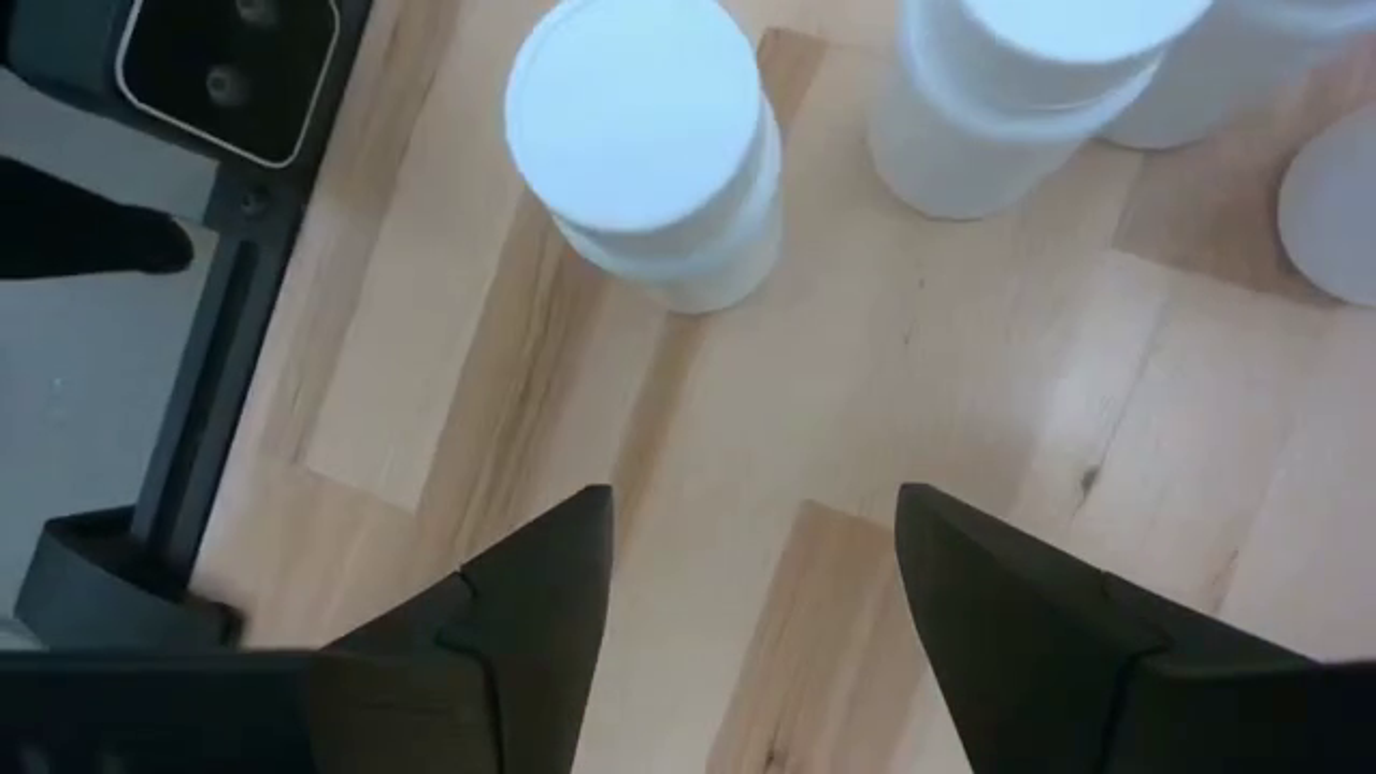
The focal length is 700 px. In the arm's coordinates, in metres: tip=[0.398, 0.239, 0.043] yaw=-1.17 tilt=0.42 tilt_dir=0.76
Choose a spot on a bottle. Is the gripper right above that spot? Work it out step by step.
Bottle: at (641, 127)
Where the gripper would land: (773, 479)
Offset right in the picture ≈ -0.014 m
Offset up in the picture ≈ 0.054 m
Picture right, in the arm's axes = (cos(yaw), sin(yaw)) = (cos(-1.17), sin(-1.17)) = (0.390, -0.921)
Picture up, in the arm's axes = (-sin(yaw), cos(yaw)) = (0.921, 0.390)
Move = offset right * picture right + offset up * picture up = -0.014 * (0.390, -0.921) + 0.054 * (0.921, 0.390) = (0.044, 0.034) m
Target = tip + move = (0.398, 0.239) + (0.044, 0.034) = (0.442, 0.273) m
Length of the move = sqrt(0.044^2 + 0.034^2) = 0.056 m
Lined up (within 0.02 m)? 0.056 >= 0.02, so no
